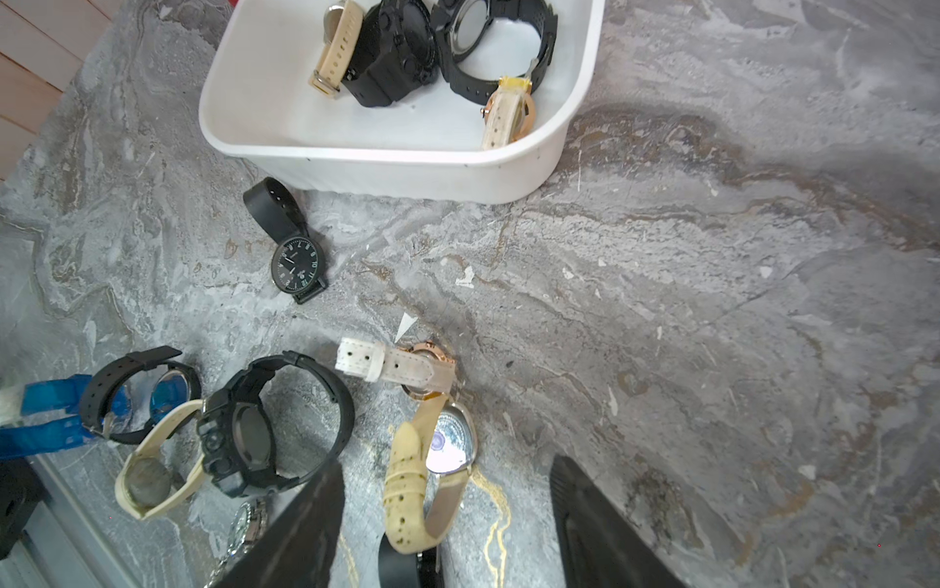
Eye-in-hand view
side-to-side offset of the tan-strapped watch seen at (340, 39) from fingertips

0.08 meters left

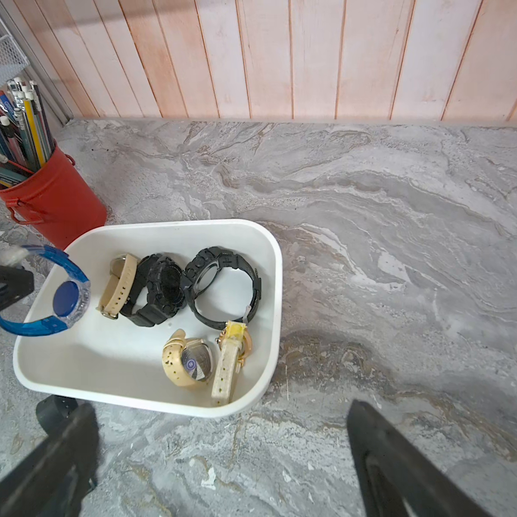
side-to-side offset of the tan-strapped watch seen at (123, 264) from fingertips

0.13 meters left

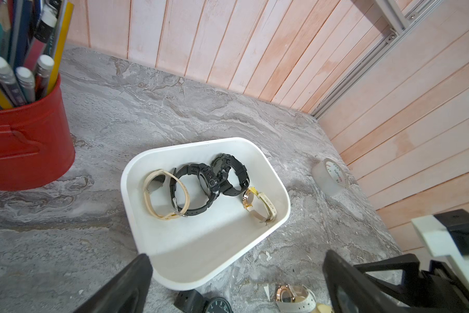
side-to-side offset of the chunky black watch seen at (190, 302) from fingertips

0.05 meters left

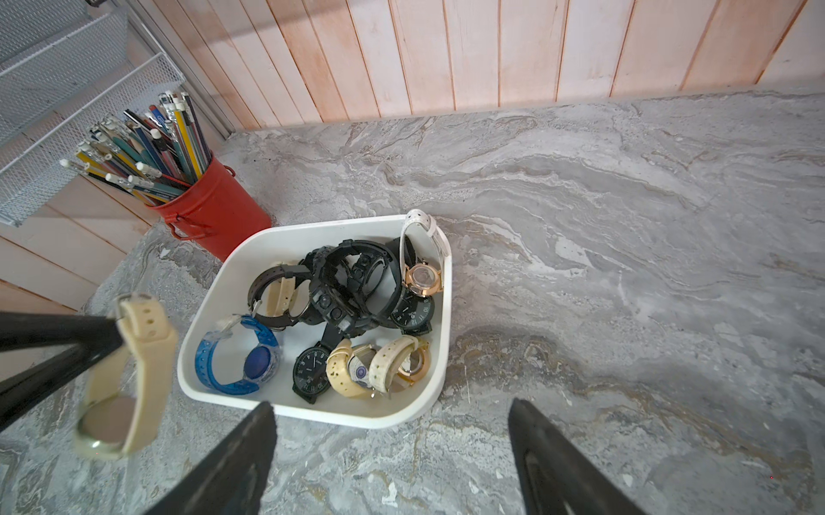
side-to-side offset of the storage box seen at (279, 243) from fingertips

0.13 meters left

